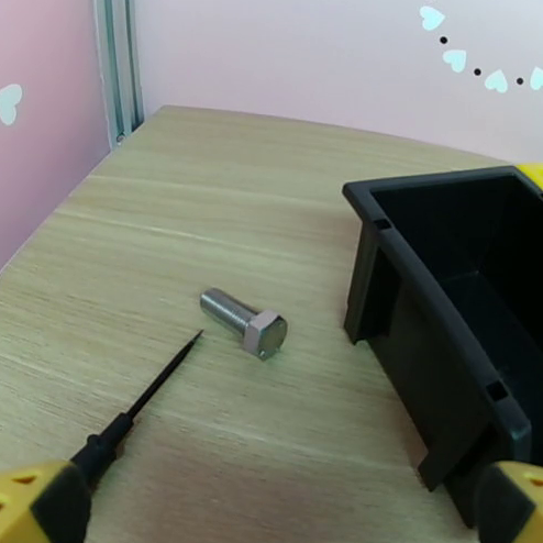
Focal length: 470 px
- To get my fingers lined up with the black bin at (407, 355), which way and how far do I move sideways? Reply in plain English.
- The side-to-side move that centers the gripper on the black bin at (407, 355) is 5.7 cm to the right.
- Range to the steel bolt at (243, 323)? Reply in plain English.
- The steel bolt at (243, 323) has a depth from the camera of 23.6 cm.
- Looking at the gripper, is the thin black probe at (122, 427) off to its left or its right? Reply in plain English.
- The lateral correction needed for the thin black probe at (122, 427) is to the left.
- Compute the lateral displacement of the steel bolt at (243, 323) from the center of the fingertips. Reply in plain English.
- For the fingers to line up with the steel bolt at (243, 323), the hand should shift 1.9 cm to the left.
- How much reach is still needed along the approach axis to get level with the black bin at (407, 355)? Reply in plain English.
- Only counting the approach direction, the black bin at (407, 355) is forward of the fingertip plane by 10.2 cm.
